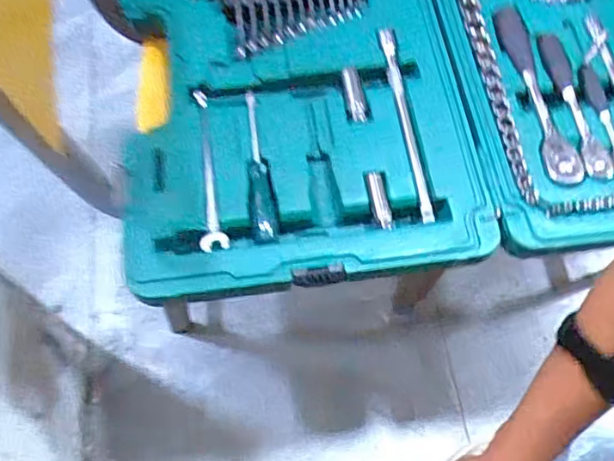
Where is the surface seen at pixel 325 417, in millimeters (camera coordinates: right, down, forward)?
(30, 306, 969)

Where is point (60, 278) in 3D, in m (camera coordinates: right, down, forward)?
(-0.427, 0.083, 1.028)

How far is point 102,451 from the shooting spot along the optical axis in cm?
88.4

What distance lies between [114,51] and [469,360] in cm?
91.1

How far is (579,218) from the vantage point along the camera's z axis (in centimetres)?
61.0

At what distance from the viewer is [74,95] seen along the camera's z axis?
1.195 m

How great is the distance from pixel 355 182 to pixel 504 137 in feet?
0.568

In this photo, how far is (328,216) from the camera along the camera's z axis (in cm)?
62.3

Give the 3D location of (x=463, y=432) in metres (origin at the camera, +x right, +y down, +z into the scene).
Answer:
(0.251, 0.324, 0.954)

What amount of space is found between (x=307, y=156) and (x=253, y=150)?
0.060 metres

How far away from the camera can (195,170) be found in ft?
2.104

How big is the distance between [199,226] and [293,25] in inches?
11.52

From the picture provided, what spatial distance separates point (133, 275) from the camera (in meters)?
0.571

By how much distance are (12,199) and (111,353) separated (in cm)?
31.4

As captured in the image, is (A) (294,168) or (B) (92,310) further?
(B) (92,310)

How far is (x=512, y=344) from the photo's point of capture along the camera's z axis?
1.040 metres

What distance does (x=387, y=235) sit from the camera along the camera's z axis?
23.81 inches

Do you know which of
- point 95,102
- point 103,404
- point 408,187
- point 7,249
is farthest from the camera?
point 95,102

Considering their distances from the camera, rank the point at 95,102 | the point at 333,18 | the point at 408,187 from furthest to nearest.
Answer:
the point at 95,102, the point at 333,18, the point at 408,187

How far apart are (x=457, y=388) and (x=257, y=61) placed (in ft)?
2.090

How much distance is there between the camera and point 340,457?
3.086 feet

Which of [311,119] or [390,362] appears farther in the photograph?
[390,362]

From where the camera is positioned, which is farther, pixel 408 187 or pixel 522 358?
pixel 522 358
